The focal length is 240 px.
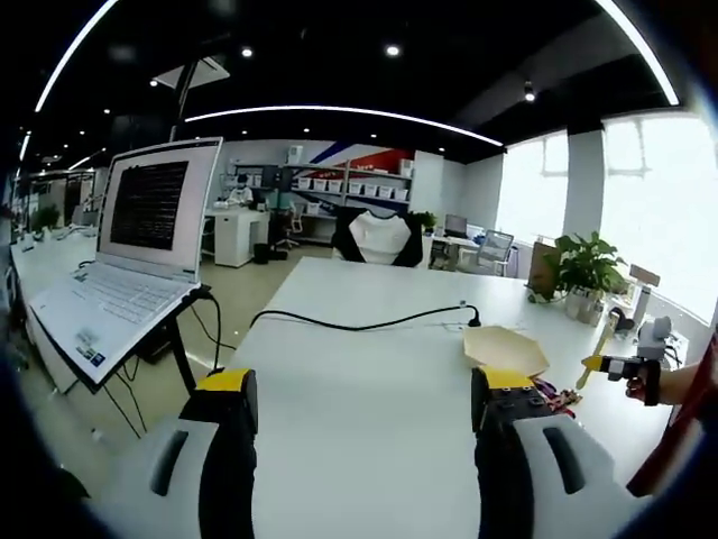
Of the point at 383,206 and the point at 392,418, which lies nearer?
the point at 392,418

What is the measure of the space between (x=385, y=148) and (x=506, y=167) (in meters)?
2.662

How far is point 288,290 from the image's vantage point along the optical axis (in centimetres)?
65.9

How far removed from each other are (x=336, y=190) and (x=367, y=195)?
2.207ft

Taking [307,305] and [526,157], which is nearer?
[307,305]

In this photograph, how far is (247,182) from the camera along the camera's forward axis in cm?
412.6

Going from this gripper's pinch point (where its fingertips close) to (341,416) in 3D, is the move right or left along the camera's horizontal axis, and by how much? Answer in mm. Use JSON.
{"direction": "left", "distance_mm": 30}

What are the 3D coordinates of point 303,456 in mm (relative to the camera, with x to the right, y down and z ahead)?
(-69, 210, 192)

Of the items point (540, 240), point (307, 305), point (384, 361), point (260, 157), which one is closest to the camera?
point (384, 361)

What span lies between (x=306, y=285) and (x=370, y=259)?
0.503 m

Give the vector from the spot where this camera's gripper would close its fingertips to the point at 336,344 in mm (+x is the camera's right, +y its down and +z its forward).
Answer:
(-55, 98, 310)

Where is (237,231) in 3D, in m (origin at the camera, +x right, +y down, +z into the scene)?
(-1.717, -0.465, 2.794)

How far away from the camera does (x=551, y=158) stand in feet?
7.545

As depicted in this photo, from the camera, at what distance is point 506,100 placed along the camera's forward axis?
2.082 metres

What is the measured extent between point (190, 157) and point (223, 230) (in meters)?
2.987

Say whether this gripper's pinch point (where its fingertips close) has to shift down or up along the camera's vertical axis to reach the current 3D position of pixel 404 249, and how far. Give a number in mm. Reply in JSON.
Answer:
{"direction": "up", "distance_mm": 137}

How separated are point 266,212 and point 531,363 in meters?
4.081

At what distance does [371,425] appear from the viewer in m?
0.255

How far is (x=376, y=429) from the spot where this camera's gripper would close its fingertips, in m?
0.199

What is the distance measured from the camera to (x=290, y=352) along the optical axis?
38.4 centimetres

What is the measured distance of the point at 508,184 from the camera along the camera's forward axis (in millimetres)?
3405

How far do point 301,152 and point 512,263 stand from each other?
4.537 metres

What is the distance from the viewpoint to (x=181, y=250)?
29.2 centimetres

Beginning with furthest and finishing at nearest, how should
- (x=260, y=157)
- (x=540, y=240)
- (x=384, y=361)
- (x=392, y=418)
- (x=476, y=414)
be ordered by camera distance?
(x=260, y=157)
(x=540, y=240)
(x=384, y=361)
(x=392, y=418)
(x=476, y=414)

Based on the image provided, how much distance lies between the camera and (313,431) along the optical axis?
231 millimetres

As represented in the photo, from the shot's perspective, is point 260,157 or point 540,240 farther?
point 260,157

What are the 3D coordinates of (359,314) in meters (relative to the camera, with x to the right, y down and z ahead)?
(-0.016, 0.118, 0.573)
